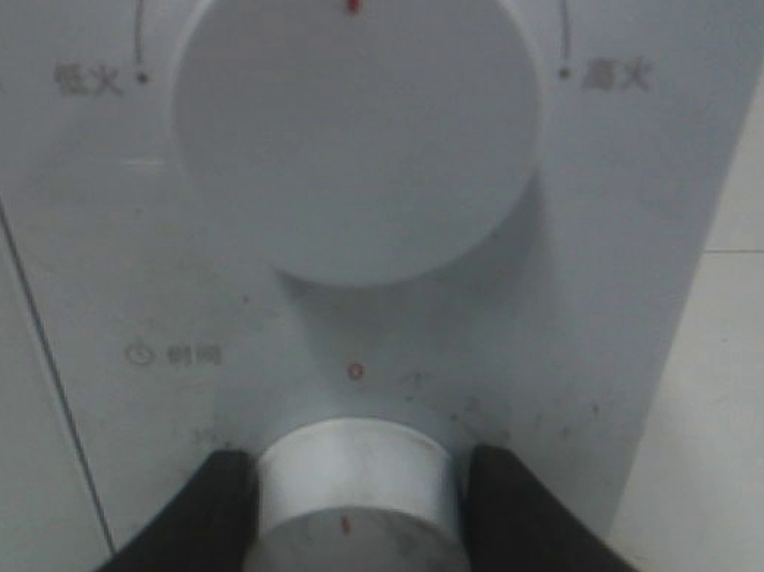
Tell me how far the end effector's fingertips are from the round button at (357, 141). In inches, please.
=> 2.7 in
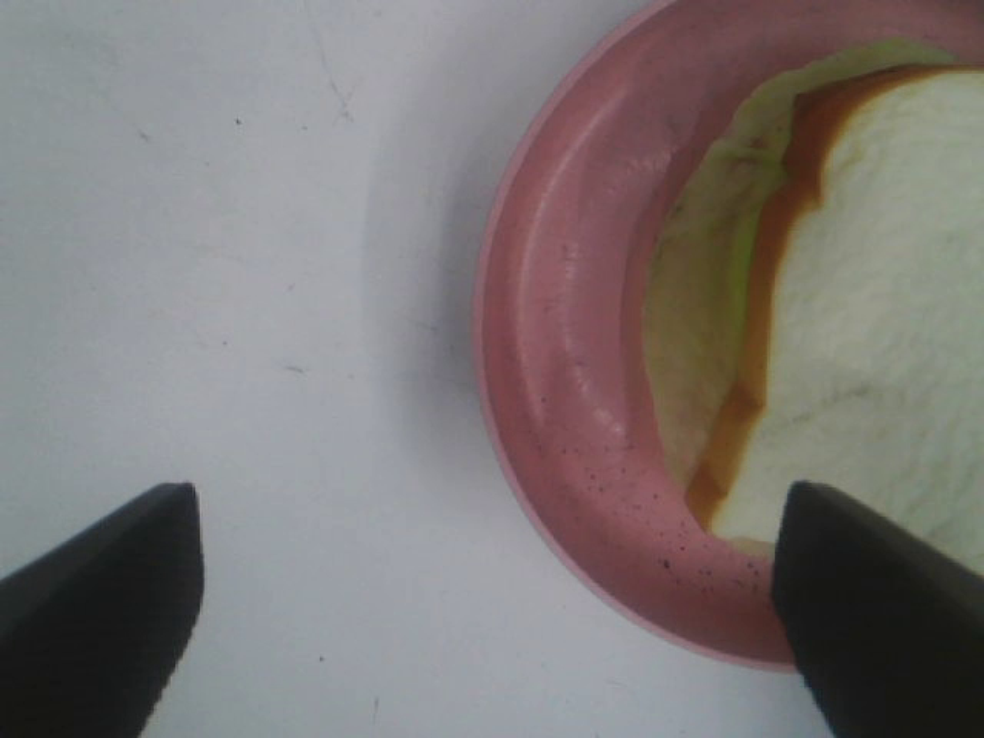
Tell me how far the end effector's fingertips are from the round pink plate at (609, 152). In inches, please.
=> 6.0 in
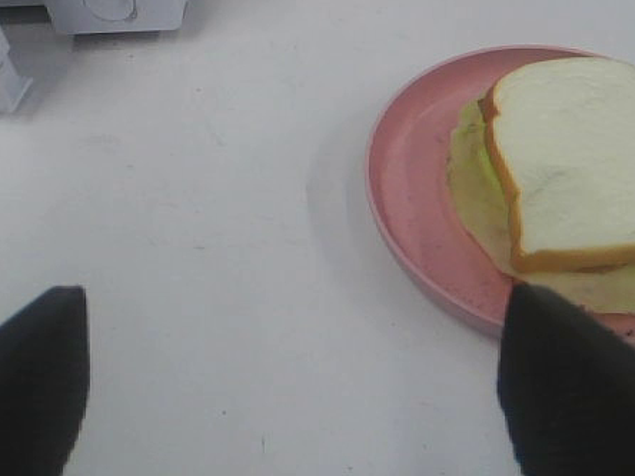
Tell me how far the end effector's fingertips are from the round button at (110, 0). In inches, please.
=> 16.6 in
